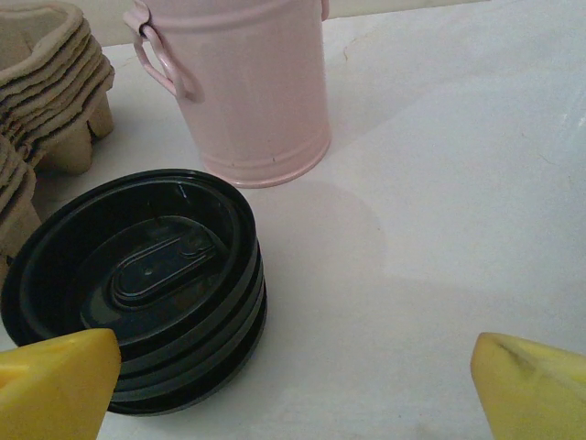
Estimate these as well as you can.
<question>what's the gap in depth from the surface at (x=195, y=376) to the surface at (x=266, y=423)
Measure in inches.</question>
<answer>0.8</answer>
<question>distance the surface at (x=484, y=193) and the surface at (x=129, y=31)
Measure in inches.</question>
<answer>16.9</answer>
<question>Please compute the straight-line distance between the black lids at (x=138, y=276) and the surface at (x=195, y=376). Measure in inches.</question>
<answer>1.9</answer>
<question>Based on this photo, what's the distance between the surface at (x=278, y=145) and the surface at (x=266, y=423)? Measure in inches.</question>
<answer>5.5</answer>
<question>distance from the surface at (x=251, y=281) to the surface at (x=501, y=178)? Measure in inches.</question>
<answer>6.2</answer>
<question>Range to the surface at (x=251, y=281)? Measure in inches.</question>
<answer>5.1</answer>
